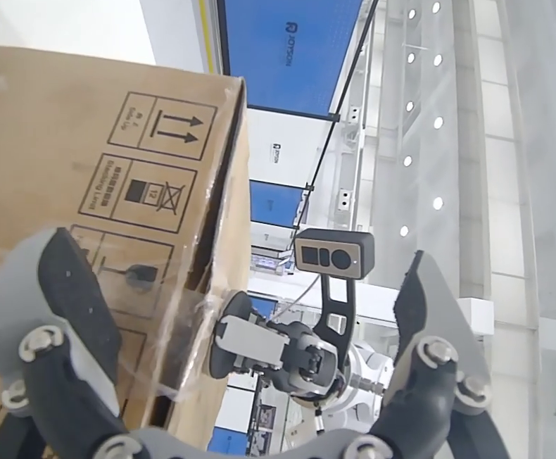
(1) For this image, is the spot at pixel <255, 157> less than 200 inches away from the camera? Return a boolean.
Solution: True
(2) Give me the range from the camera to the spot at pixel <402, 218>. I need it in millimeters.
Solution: About 6576 millimeters
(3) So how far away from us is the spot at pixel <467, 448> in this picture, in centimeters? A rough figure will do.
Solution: About 8 centimeters
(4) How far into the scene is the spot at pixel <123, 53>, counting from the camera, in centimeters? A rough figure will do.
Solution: About 35 centimeters
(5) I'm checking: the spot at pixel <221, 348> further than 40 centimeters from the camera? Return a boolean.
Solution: False
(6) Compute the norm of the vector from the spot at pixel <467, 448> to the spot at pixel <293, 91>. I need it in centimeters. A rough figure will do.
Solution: About 319 centimeters
